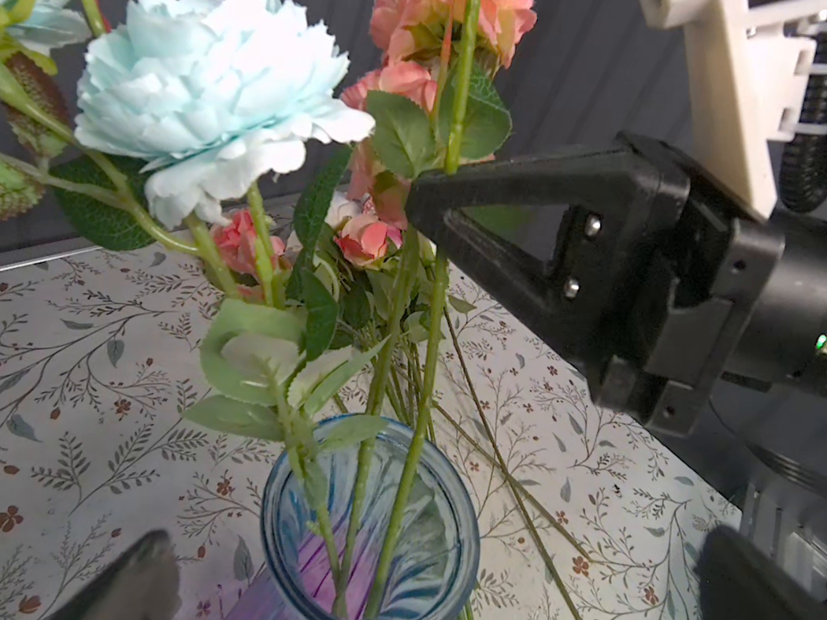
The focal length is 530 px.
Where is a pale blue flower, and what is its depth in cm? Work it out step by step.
Pixel: (208, 85)
Opposite edges: (104, 151), (320, 24)
Size in the image = sqrt((320 - 104)^2 + (151 - 24)^2) = 251 px
Real size: about 6.7 cm
Depth = focal length * real size / size in the image = 530 * 6.7 / 251 = 14.1 cm
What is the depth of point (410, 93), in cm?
24.2
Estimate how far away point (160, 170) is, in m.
0.142
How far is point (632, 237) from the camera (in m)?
0.168
